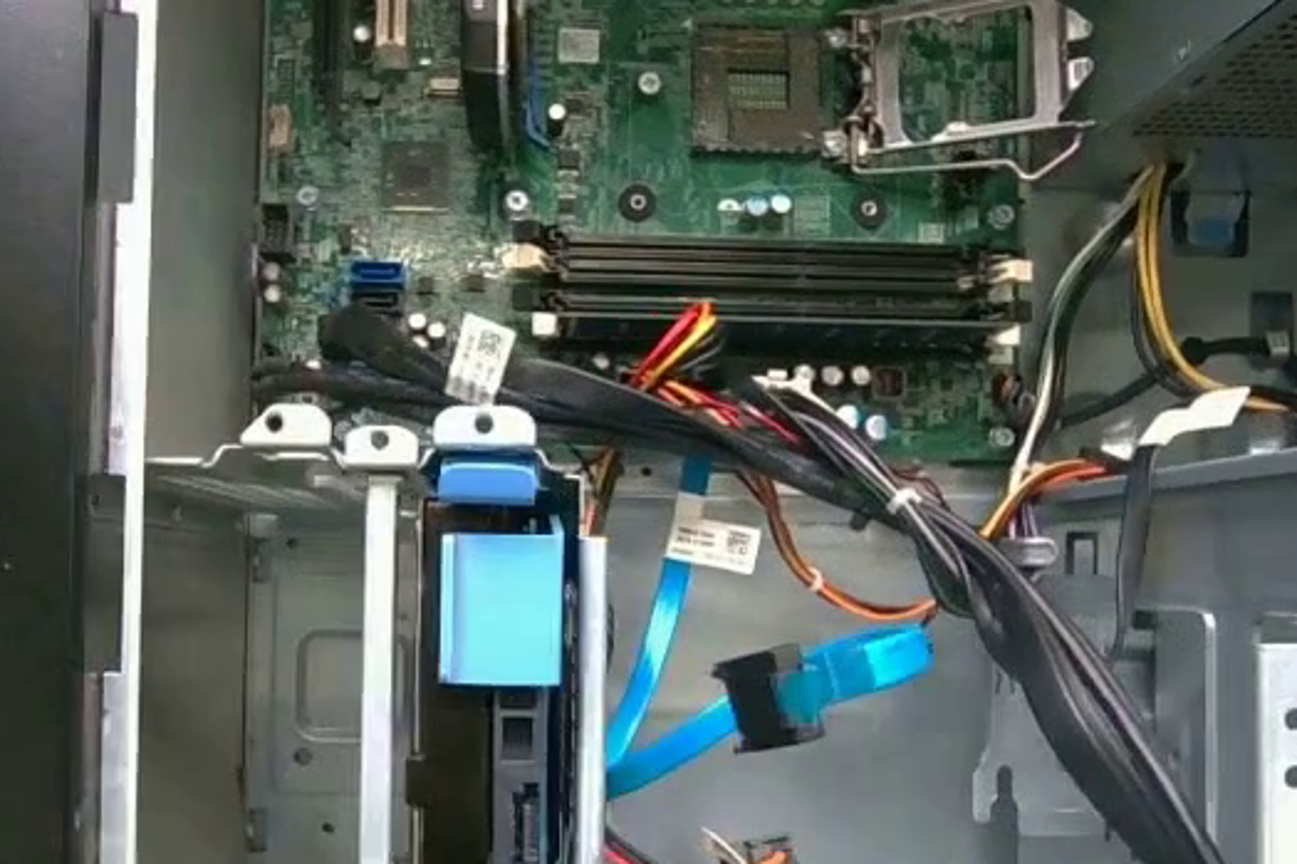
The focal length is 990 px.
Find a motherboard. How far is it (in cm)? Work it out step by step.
Pixel: (565, 139)
Opposite edges: (261, 201), (1018, 201)
Size in the image = 1018 - 261 = 757 px
Real size ≈ 24.3 cm
Distance from the camera = focal length × real size / size in the image = 990 × 24.3 / 757 = 31.8 cm
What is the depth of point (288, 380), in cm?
26.7
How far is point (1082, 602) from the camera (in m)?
0.272
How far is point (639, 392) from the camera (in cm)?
23.5
